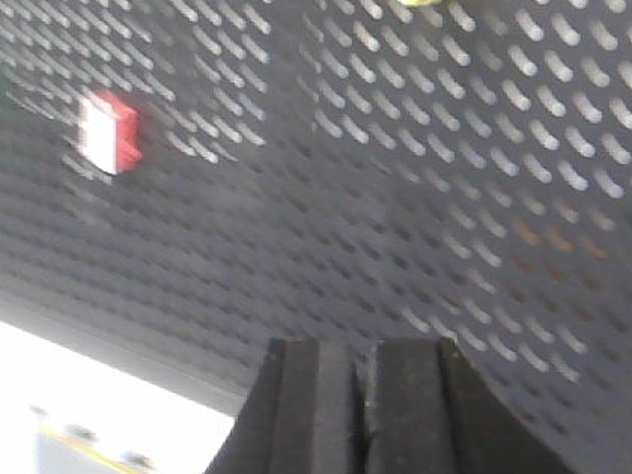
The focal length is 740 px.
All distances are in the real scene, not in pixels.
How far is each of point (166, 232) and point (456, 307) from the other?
0.189 m

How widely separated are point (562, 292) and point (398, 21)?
0.150 m

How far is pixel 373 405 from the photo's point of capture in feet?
0.306

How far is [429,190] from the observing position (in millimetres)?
366

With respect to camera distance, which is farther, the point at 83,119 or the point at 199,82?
the point at 83,119

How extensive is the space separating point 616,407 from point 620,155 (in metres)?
0.122

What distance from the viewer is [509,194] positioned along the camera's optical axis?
34.6 centimetres

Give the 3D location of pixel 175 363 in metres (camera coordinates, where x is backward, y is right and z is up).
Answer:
(-0.495, -0.090, -0.082)

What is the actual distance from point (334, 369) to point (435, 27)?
0.267 metres

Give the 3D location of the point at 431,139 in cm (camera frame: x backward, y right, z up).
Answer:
(-35.8, 5.6, 4.8)

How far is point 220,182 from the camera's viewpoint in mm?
431

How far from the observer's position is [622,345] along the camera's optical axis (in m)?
0.341

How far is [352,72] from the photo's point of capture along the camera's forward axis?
14.47 inches

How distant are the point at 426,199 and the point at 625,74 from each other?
11.0 centimetres

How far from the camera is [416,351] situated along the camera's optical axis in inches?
4.17

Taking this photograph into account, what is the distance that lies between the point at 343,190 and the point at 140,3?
0.158m

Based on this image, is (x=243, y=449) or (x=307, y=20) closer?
(x=243, y=449)

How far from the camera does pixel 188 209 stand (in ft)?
1.477

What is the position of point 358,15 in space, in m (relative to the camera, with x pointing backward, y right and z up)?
(-0.356, 0.021, 0.107)

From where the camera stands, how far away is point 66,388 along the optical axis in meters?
0.531

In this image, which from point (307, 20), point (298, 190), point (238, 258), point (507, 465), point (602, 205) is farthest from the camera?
point (238, 258)

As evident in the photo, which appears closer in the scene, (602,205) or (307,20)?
(602,205)

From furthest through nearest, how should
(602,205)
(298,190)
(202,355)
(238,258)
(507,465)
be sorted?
(202,355)
(238,258)
(298,190)
(602,205)
(507,465)
